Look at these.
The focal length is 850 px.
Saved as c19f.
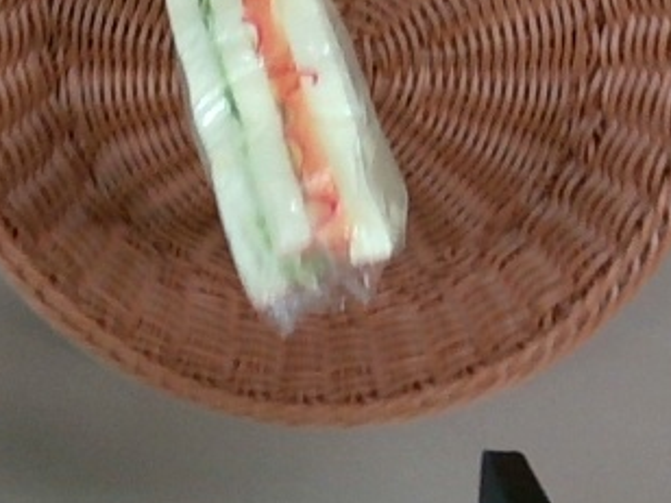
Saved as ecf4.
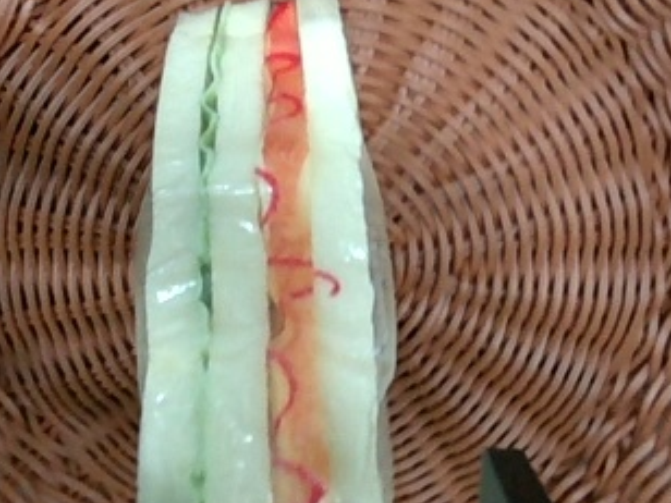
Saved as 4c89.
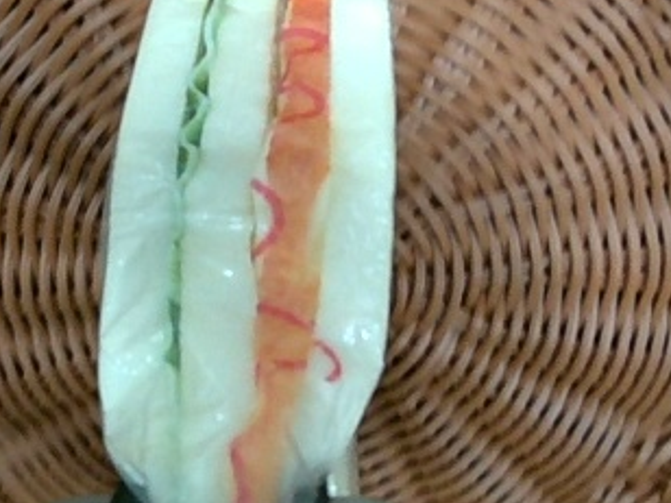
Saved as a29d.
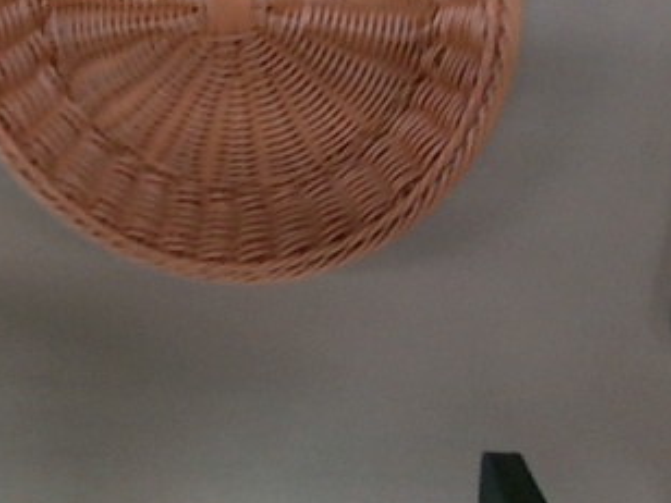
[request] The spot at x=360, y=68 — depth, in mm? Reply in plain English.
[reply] 465 mm from the camera.
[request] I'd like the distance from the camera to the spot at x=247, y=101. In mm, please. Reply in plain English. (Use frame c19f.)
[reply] Close to 256 mm.
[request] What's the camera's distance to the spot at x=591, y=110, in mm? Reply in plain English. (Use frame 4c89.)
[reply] It's about 206 mm away.
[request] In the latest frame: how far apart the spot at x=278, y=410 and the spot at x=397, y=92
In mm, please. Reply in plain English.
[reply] Close to 237 mm.
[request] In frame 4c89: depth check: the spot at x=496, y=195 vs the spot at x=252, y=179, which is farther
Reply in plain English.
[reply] The spot at x=496, y=195 sits farther back.
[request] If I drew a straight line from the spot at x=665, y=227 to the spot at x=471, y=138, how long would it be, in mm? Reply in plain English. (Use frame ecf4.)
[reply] Approximately 68 mm.
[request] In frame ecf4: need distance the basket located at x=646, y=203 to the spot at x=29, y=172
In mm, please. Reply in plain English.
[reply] Roughly 188 mm in a straight line.
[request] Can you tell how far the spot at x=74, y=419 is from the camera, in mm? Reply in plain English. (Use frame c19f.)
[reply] Close to 429 mm.
